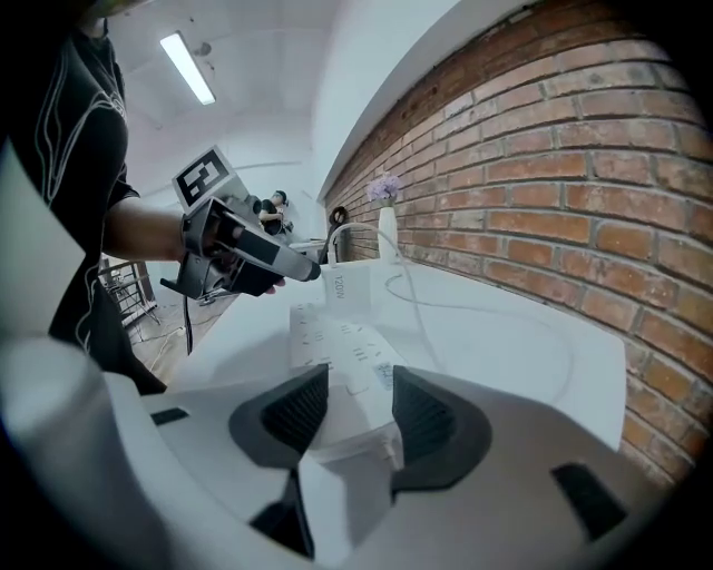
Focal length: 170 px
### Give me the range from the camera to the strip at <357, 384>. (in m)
0.115 m

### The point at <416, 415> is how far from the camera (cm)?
7.5 cm

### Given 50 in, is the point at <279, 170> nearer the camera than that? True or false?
false

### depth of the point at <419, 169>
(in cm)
53.4 cm

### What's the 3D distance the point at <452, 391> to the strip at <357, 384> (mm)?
70 mm

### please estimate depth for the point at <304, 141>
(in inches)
90.7 in

